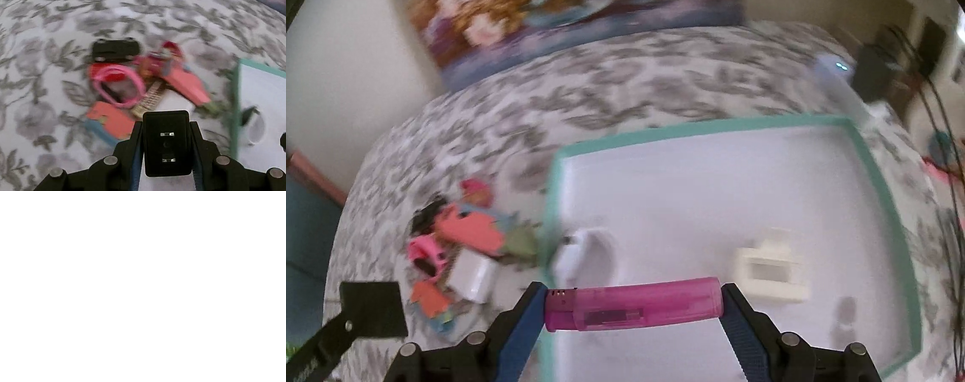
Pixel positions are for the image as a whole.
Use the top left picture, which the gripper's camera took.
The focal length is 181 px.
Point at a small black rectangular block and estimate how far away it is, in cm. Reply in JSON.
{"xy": [166, 152], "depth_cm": 9.6}
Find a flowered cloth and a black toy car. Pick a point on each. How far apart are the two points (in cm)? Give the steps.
Flowered cloth: at (33, 26), depth: about 27.1 cm
Black toy car: at (116, 51), depth: about 25.0 cm
Gap in the image plane: about 19.7 cm
Depth gap = 27.1 - 25.0 = 2.1 cm
Total distance = sqrt(gap in the image plane^2 + depth gap^2) = sqrt(19.7^2 + 2.1^2) = 19.8 cm
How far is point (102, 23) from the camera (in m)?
0.298
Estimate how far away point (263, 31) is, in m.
0.369
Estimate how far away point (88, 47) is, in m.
0.271
